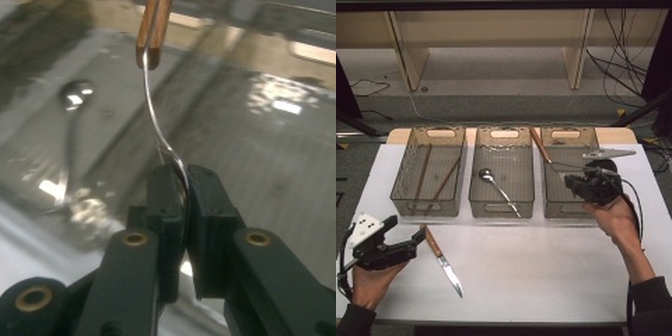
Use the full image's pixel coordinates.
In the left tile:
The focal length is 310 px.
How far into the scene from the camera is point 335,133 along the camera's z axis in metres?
0.287

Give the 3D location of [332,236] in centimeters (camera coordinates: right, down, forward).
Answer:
(12.3, 5.1, 23.3)

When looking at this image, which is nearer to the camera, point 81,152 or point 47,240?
point 47,240

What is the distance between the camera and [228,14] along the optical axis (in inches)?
11.64

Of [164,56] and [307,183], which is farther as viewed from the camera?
[164,56]

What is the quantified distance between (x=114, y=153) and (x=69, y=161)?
0.043 metres

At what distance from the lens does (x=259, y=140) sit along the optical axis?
0.935 feet

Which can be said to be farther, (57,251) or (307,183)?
(307,183)

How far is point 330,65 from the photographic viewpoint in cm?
29.2

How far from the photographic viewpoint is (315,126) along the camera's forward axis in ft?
0.959

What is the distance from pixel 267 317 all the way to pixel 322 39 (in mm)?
291

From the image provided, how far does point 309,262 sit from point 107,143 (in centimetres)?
19.8

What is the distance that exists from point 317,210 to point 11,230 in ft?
0.816

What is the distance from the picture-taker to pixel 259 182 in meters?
0.261

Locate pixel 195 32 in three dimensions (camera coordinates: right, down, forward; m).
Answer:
(0.030, -0.152, 0.343)

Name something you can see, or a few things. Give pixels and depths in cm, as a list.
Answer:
- utensil [153, 47]: 11.7 cm

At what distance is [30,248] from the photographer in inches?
9.39

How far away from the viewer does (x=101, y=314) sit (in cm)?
5.0
